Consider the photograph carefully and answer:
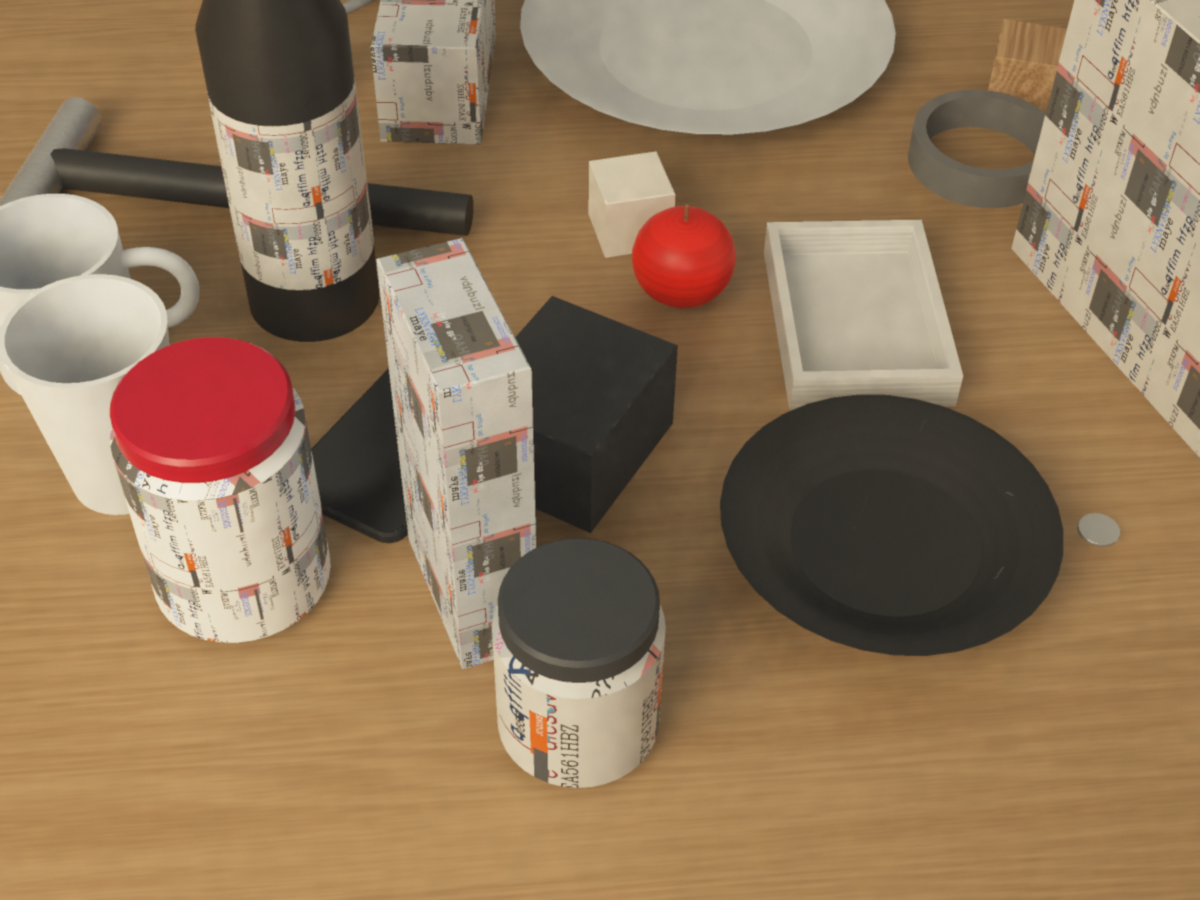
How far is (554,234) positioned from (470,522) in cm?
33.8

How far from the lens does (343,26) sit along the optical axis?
0.828 metres

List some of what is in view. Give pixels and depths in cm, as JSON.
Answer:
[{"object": "block", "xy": [626, 198], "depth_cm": 96.8}]

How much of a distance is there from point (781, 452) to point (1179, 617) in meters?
0.214

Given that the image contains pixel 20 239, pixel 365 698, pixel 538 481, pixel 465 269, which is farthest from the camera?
pixel 20 239

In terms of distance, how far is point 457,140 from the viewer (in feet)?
3.502

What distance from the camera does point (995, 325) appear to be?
960 millimetres

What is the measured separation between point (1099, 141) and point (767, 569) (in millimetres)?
303

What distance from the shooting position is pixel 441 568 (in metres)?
0.768

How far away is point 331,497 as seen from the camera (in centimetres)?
85.4

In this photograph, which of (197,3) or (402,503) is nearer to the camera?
(402,503)

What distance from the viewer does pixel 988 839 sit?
73.3 centimetres

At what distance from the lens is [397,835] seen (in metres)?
0.731

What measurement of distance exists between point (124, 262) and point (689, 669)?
1.227 ft

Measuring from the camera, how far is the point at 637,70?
44.14 inches

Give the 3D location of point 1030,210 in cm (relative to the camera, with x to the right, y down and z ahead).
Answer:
(25.4, -14.1, 97.4)

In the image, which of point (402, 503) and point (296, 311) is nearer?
point (402, 503)

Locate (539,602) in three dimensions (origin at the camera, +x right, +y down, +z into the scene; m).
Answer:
(-0.026, 0.064, 0.699)
